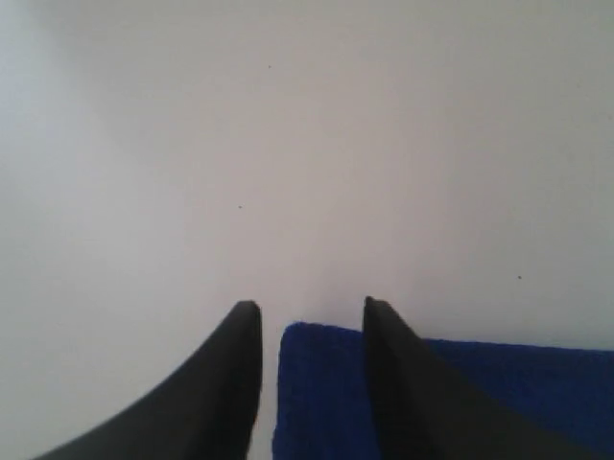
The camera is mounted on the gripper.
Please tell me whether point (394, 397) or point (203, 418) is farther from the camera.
Point (394, 397).
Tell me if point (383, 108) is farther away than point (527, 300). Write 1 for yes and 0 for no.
1
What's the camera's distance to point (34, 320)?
19.0 centimetres.
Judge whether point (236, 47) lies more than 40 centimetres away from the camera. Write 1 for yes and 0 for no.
0
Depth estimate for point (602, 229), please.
18.6 centimetres.
